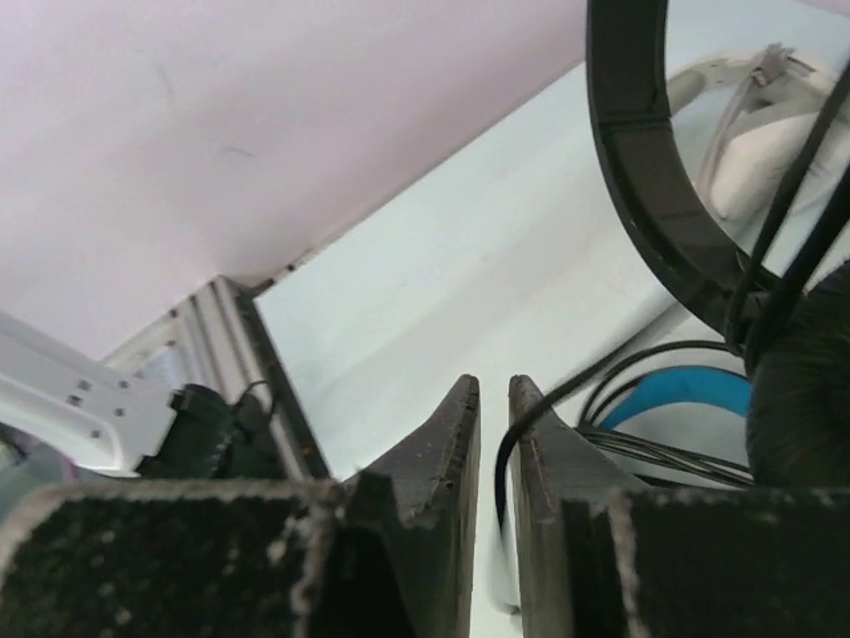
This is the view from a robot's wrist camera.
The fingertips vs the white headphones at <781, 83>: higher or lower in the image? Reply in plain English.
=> The fingertips are lower in the image.
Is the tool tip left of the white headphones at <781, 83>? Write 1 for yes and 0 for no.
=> 1
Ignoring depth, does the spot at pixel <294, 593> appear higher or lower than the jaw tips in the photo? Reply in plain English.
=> The spot at pixel <294, 593> is lower in the photo.
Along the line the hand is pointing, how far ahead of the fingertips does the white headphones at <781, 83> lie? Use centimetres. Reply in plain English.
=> The along-axis distance from the fingertips to the white headphones at <781, 83> works out to 35.4 cm.
